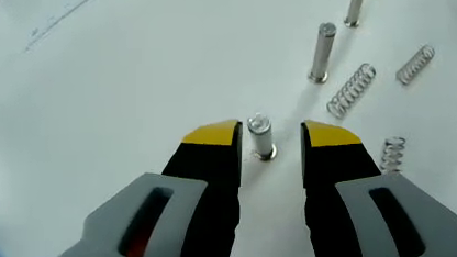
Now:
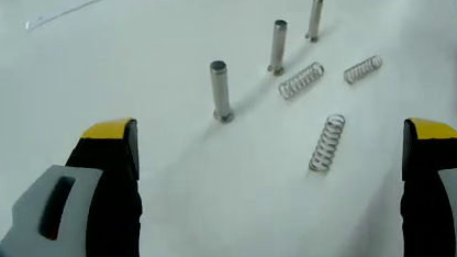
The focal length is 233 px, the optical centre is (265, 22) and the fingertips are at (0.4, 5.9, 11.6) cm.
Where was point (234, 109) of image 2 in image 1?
[275, 142]
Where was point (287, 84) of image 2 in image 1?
[336, 101]
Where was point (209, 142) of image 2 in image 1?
[253, 186]
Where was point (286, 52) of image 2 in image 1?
[330, 55]
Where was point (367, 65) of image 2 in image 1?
[419, 59]
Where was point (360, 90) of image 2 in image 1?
[415, 91]
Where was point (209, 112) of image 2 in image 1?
[245, 149]
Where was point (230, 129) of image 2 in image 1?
[274, 168]
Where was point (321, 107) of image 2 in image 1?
[376, 120]
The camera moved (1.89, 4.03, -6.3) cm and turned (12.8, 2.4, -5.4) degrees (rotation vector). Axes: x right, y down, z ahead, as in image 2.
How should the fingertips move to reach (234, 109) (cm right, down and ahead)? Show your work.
Match in image 1: (275, 142)
Lens distortion: large, but it has little effect on this depth
Corrected for the turn = (275, 142) rotated by (-12.8, -2.4, 5.4) degrees = (250, 218)
Disparity in y = 218 - 109 = 109 px
Pixels from centre = 218 - 22 = 196 px
Depth = (focal length * move down - pixels from centre * move ahead) / disparity = (233 * 4.03 - 196 * (-6.3)) / 109 = (938.99 - (-1234.8)) / 109 = 2173.79 / 109 = 19.9 cm
Right of the camera ≈ -2.8 cm
Down from the camera ≈ 7.9 cm
From the fingertips = (right, down, depth) - fingertips = (-2.8, 7.9, 19.9) - (0.4, 5.9, 11.6) = (-3.2, 2.0, 8.3) cm
Would the fingertips close on that exact spot? no
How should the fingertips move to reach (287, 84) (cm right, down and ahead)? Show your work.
Match in image 1: (336, 101)
Lens distortion: small
Corrected for the turn = (336, 101) rotated by (-12.8, -2.4, 5.4) degrees = (322, 170)
Disparity in y = 170 - 84 = 86 px
Pixels from centre = 170 - 22 = 148 px
Depth = (focal length * move down - pixels from centre * move ahead) / disparity = (233 * 4.03 - 148 * (-6.3)) / 86 = (938.99 - (-932.4)) / 86 = 1871.39 / 86 = 21.8 cm
Right of the camera = (x - centre x) * depth / focal length = (287 - 265) * 21.8 / 233 = 2.1 cm
Down from the camera = (y - centre y) * depth / focal length = (84 - 22) * 21.8 / 233 = 5.8 cm
From the fingertips = (right, down, depth) - fingertips = (2.1, 5.8, 21.8) - (0.4, 5.9, 11.6) = (1.7, -0.1, 10.2) cm
Would the fingertips close on that exact spot? no
